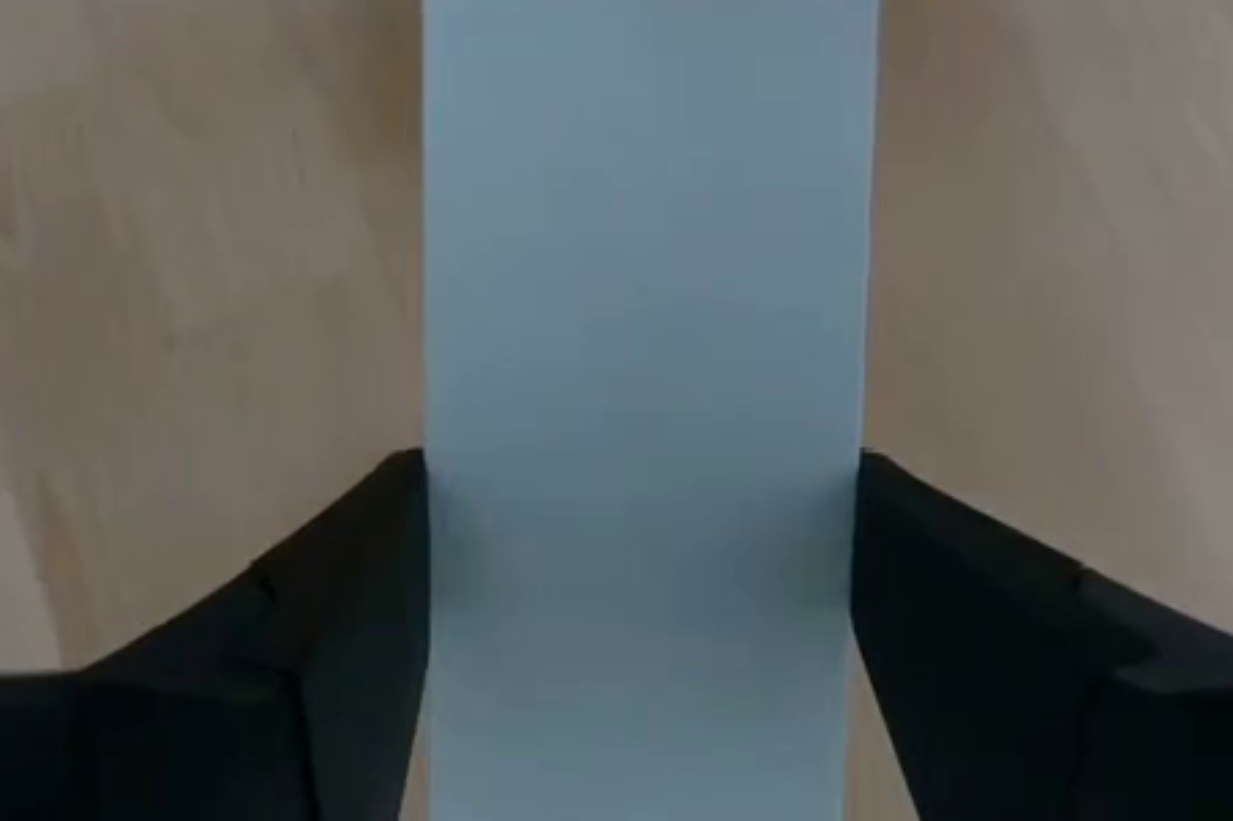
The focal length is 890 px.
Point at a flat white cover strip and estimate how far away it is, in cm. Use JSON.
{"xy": [650, 306], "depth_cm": 9.7}
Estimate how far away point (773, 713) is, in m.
0.099
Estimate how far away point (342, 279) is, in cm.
17.6
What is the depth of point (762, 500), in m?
0.098
